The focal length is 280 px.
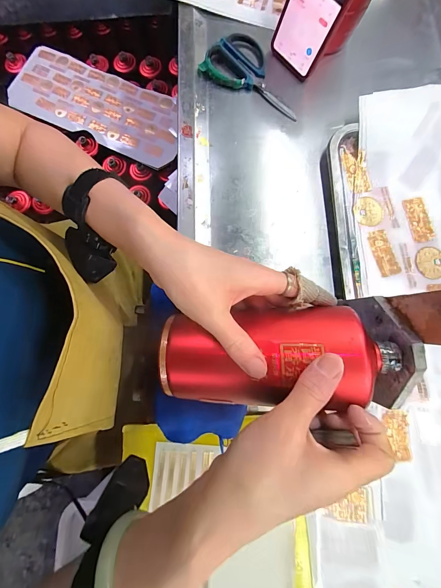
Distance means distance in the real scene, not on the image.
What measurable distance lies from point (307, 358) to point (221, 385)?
7.8 centimetres

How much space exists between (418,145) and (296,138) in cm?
16.3

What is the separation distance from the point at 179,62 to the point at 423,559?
67.9cm

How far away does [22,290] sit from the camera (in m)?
0.209

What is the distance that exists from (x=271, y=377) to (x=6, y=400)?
0.194 meters

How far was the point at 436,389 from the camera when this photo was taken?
0.353 meters

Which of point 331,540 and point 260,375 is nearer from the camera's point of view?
point 260,375

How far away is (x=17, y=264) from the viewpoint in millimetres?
199

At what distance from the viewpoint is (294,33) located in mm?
357

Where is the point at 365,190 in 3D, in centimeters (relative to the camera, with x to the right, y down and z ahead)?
(19.6, -14.6, 37.6)

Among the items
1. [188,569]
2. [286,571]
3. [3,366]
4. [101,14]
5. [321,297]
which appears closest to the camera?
[188,569]

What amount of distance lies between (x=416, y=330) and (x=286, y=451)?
0.146 meters

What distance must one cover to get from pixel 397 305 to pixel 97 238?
0.937 ft

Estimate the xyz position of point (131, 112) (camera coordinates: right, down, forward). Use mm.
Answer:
(-277, -570, 792)

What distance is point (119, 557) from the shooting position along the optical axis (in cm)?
21.0

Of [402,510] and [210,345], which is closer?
[210,345]

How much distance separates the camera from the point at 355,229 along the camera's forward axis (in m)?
0.372

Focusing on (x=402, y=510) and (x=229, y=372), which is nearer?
(x=229, y=372)

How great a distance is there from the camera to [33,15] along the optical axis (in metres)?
0.823

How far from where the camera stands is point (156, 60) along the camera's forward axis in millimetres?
819

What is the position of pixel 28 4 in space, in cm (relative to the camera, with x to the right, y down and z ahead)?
(-66.9, -101.0, 82.3)

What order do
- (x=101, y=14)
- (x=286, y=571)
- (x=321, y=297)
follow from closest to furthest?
(x=321, y=297) < (x=286, y=571) < (x=101, y=14)

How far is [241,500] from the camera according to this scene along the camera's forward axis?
6.99 inches
